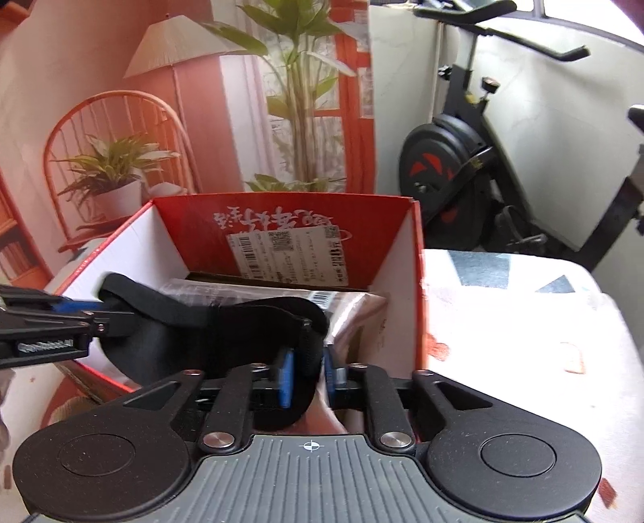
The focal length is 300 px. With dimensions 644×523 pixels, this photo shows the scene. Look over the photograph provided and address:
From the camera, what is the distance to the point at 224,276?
1.235 feet

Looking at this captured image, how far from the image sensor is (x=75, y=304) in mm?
184

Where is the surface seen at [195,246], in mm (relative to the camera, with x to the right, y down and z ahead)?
(-141, -44, 359)

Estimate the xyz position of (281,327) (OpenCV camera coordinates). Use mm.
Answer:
(-14, 24, 155)

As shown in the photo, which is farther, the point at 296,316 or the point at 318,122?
the point at 318,122

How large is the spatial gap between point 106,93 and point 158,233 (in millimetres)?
484

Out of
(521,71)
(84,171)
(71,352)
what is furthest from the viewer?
(521,71)

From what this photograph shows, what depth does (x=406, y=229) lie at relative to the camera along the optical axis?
24.8 centimetres

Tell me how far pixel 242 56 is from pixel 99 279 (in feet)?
1.929

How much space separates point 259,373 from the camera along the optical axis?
9.5 centimetres

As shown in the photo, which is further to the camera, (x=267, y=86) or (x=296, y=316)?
(x=267, y=86)

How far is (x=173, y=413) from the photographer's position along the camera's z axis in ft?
0.208

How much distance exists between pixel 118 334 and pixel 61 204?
705 millimetres

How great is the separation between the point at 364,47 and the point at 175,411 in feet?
2.767

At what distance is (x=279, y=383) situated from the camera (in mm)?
92

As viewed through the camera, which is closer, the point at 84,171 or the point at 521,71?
the point at 84,171

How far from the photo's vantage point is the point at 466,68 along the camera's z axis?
599 mm

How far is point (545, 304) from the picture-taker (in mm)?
301

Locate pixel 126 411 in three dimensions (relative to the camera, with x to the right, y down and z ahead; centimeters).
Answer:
(-4.5, 3.3, 6.0)

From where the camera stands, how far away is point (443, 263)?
0.385 meters

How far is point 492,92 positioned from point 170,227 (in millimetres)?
832

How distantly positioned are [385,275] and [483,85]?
71.8 cm

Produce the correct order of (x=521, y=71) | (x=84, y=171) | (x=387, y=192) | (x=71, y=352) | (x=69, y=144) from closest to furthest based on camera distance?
(x=71, y=352) < (x=69, y=144) < (x=84, y=171) < (x=521, y=71) < (x=387, y=192)
